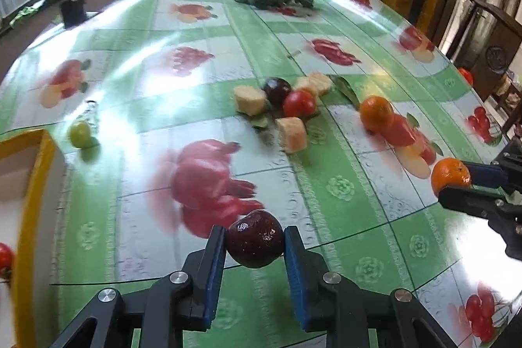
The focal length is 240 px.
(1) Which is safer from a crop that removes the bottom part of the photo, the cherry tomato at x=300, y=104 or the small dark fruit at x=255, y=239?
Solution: the cherry tomato
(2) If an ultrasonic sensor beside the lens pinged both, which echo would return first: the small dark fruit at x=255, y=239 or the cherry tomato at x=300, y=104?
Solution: the small dark fruit
